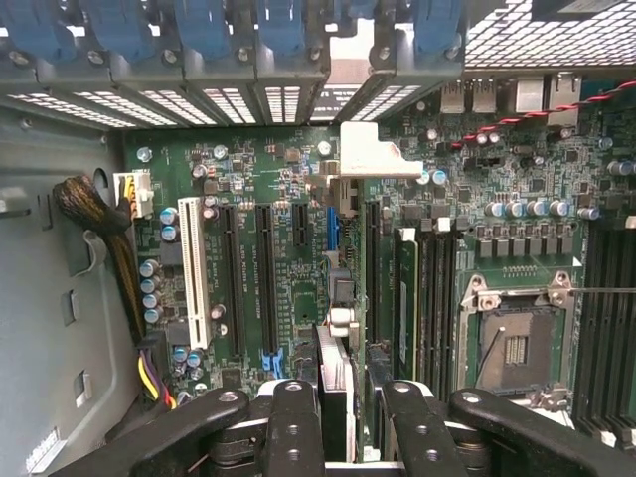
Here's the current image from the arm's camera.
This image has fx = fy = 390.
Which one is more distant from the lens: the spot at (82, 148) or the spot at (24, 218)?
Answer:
Probably the spot at (82, 148).
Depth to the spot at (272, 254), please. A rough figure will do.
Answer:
It's roughly 22 centimeters from the lens.
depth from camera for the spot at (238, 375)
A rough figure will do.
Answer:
Roughly 24 centimeters.
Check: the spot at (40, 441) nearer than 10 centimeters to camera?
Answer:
No.
